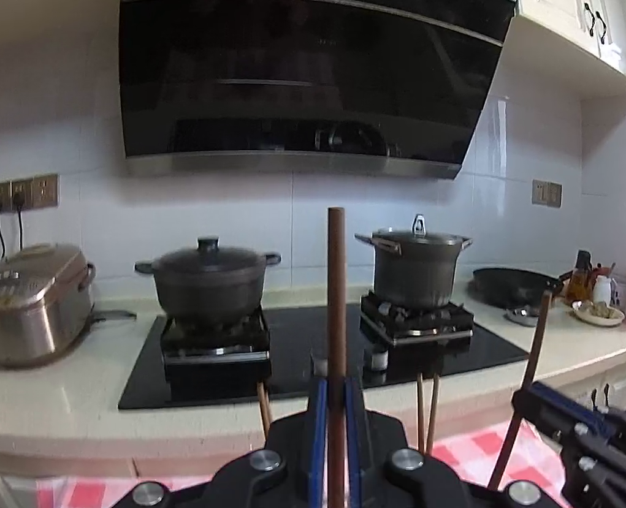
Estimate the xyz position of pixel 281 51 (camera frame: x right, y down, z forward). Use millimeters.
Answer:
(-73, -444, 743)

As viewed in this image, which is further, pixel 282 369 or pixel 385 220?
pixel 385 220

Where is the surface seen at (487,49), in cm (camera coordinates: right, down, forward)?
(42.8, -53.3, 78.9)

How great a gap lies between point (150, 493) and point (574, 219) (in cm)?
169.9

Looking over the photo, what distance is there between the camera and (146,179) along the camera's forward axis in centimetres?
94.7

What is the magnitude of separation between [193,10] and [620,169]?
1499 millimetres

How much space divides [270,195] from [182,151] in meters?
0.28

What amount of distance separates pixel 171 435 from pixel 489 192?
1190 millimetres

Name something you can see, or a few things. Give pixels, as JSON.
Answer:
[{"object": "thin upright stick", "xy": [336, 320]}]

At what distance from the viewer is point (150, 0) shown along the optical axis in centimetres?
59.6

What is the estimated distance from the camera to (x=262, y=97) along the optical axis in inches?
31.84

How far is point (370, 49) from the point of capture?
0.77m

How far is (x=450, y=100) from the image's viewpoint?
884mm

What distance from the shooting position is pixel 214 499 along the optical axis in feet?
0.19

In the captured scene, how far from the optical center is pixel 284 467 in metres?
0.07

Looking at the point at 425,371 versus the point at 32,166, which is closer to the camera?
the point at 425,371

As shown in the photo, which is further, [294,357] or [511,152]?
[511,152]

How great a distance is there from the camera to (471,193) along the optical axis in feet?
3.88
